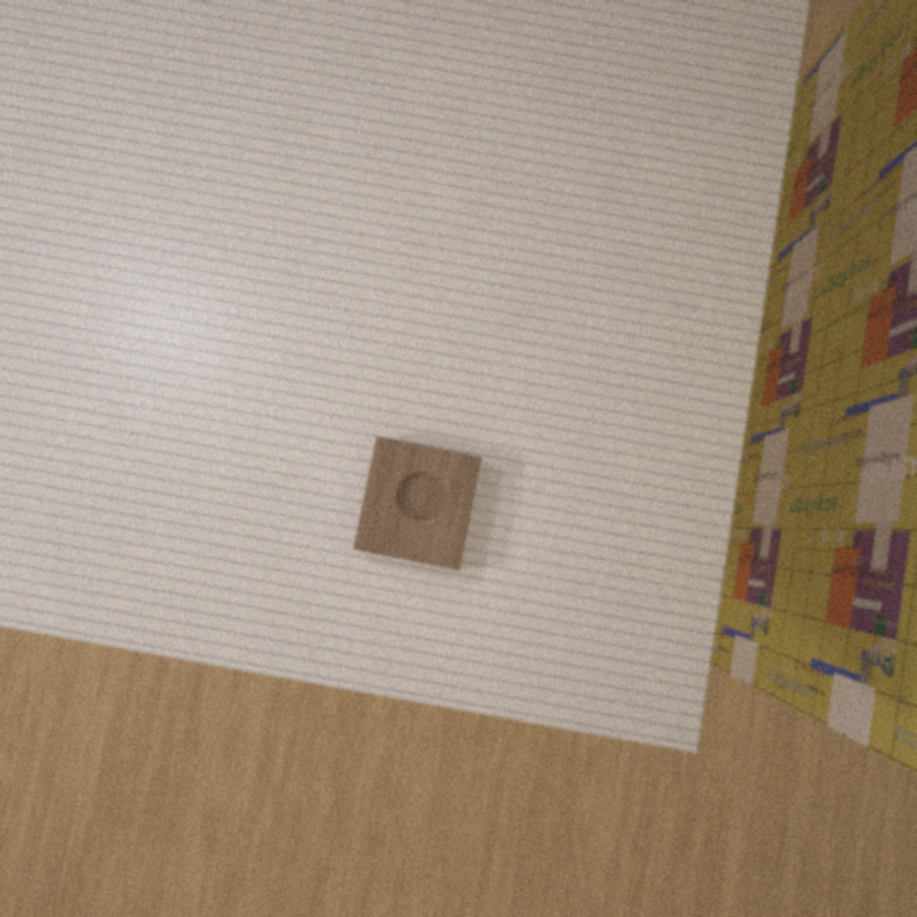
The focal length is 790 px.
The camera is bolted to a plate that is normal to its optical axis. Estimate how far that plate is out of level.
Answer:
Roughly 5 deg
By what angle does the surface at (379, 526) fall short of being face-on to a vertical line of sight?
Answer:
Roughly 0 deg
